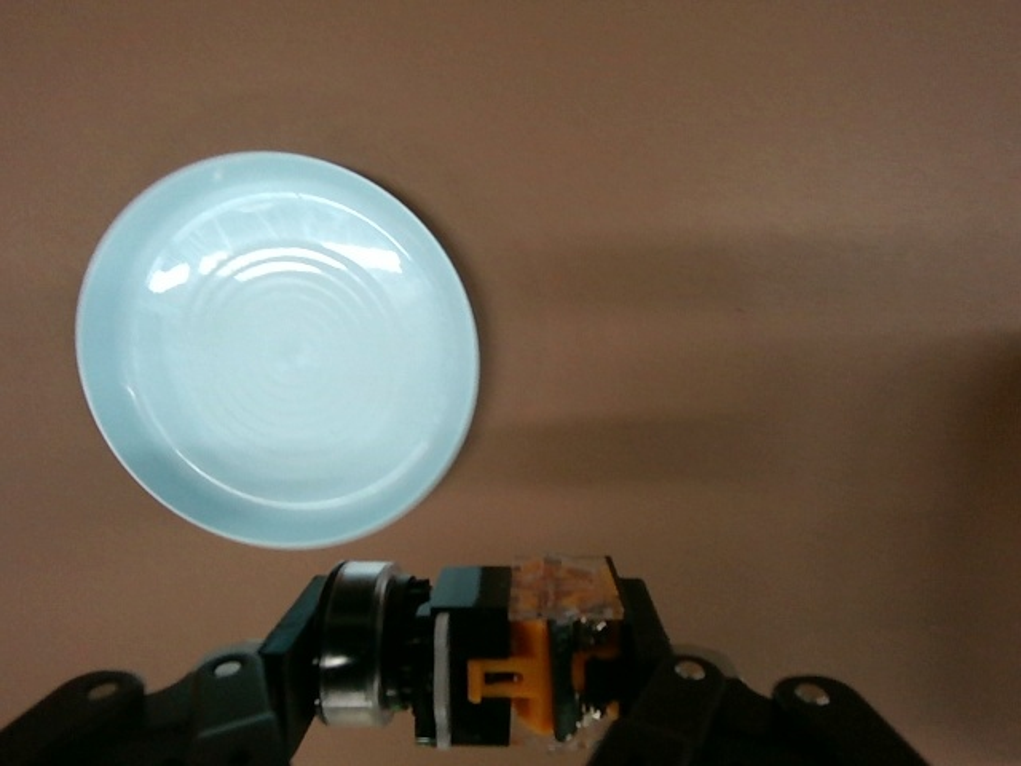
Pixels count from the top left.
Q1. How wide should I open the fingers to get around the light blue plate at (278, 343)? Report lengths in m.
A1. 0.184 metres

